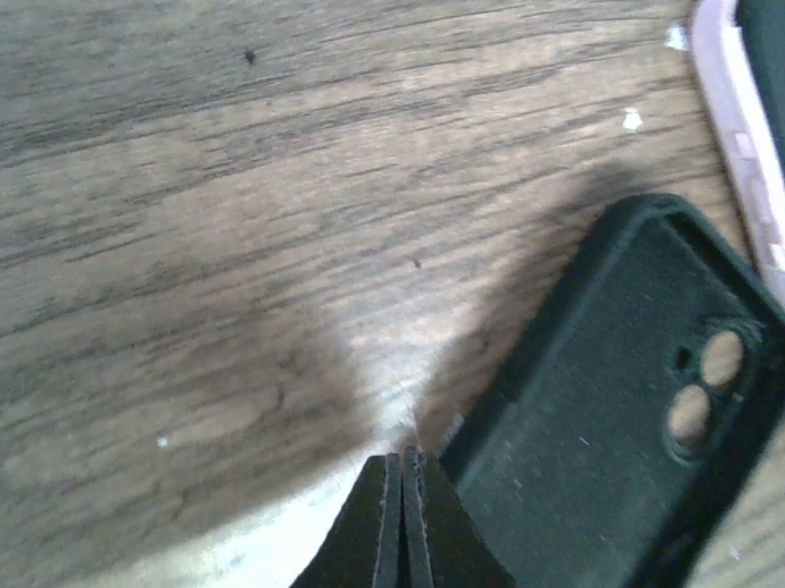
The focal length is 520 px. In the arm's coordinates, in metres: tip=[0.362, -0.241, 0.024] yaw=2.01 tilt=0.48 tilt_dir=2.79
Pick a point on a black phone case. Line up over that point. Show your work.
Black phone case: pixel (576, 486)
Where the gripper would land: (378, 455)
Error right in the image ≈ 0.050 m
Error up in the image ≈ -0.016 m
Image right, in the arm's axes = (cos(yaw), sin(yaw)) = (cos(2.01), sin(2.01)) = (-0.425, 0.905)
Image up, in the arm's axes = (-sin(yaw), cos(yaw)) = (-0.905, -0.425)
Move = error right × image right + error up × image up = 0.050 × (-0.425, 0.905) + (-0.016) × (-0.905, -0.425) = (-0.007, 0.052) m
Goal = tip + move = (0.362, -0.241) + (-0.007, 0.052) = (0.355, -0.189) m
Length of the move = √((-0.007)² + 0.052²) = 0.052 m
Lined up before the move (within 0.02 m)? 0.052 ≥ 0.02, so no
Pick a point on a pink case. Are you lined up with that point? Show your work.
Pink case: pixel (724, 70)
Where the gripper would land: (378, 455)
Error right in the image ≈ 0.079 m
Error up in the image ≈ 0.082 m
Image right, in the arm's axes = (cos(yaw), sin(yaw)) = (cos(2.01), sin(2.01)) = (-0.425, 0.905)
Image up, in the arm's axes = (-sin(yaw), cos(yaw)) = (-0.905, -0.425)
Move = error right × image right + error up × image up = 0.079 × (-0.425, 0.905) + 0.082 × (-0.905, -0.425) = (-0.108, 0.037) m
Goal = tip + move = (0.362, -0.241) + (-0.108, 0.037) = (0.254, -0.204) m
Length of the move = √((-0.108)² + 0.037²) = 0.114 m
Lined up (within 0.02 m)? 0.114 ≥ 0.02, so no
